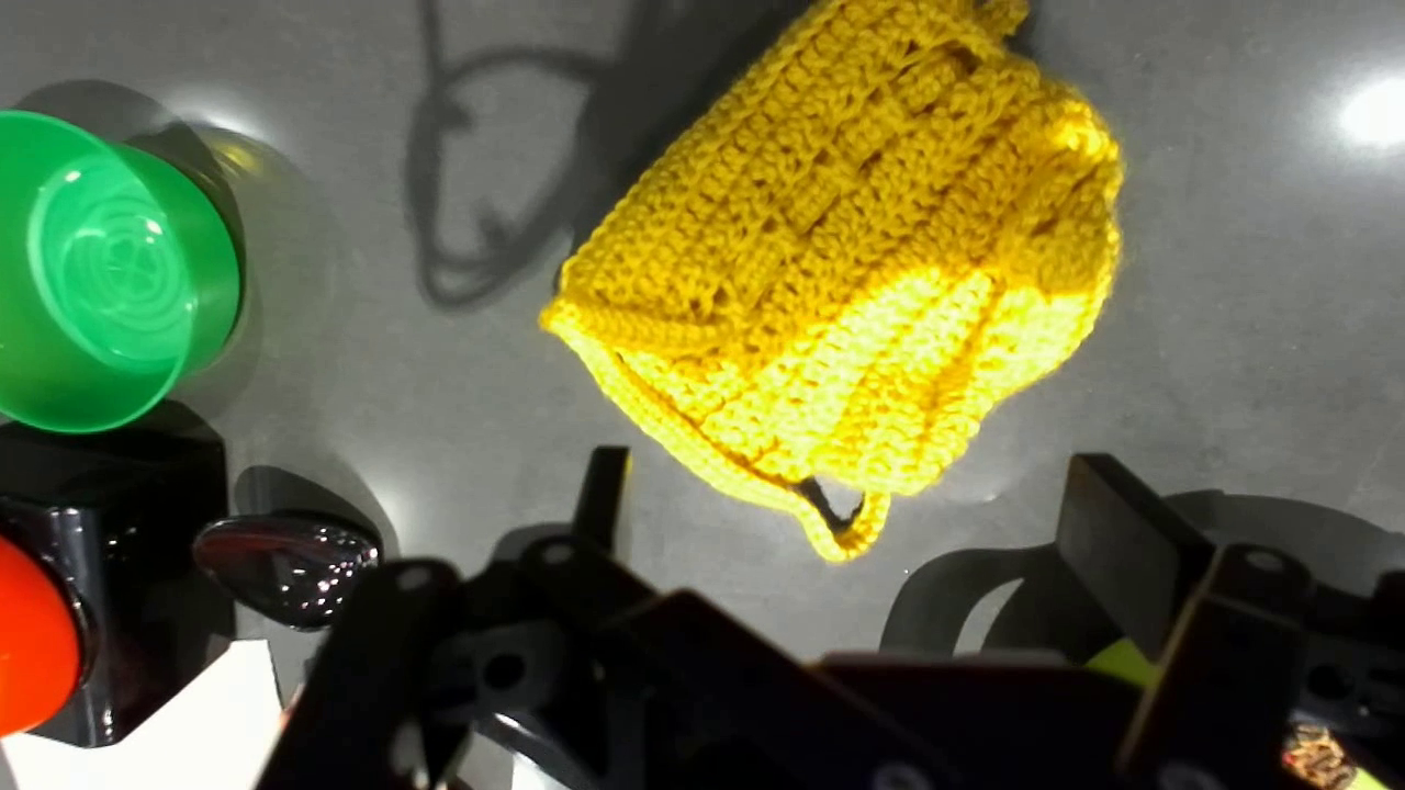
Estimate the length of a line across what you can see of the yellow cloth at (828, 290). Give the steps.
Actual span ≈ 16.7 cm
Opposite edges: (668, 449), (1044, 79)
Span in pixels = √((1044 − 668)² + (449 − 79)²) = 528 px
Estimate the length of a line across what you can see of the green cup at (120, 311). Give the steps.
Actual span ≈ 10.7 cm
Opposite edges: (120, 145), (120, 425)
Span in pixels = 425 − 145 = 280 px
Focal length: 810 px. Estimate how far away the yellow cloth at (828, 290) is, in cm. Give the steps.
Depth = focal length × actual span / span in pixels = 810 × 16.7 / 528 = 25.6 cm
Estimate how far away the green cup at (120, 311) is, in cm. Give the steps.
Depth = focal length × actual span / span in pixels = 810 × 10.7 / 280 = 31.0 cm
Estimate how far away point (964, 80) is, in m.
0.244
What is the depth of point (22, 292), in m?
0.341
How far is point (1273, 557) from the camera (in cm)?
11.6
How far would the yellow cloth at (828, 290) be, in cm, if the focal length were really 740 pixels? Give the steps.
Depth = focal length × actual span / span in pixels = 740 × 16.7 / 528 = 23.4 cm
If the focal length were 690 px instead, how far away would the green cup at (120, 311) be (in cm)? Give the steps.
Depth = focal length × actual span / span in pixels = 690 × 10.7 / 280 = 26.4 cm
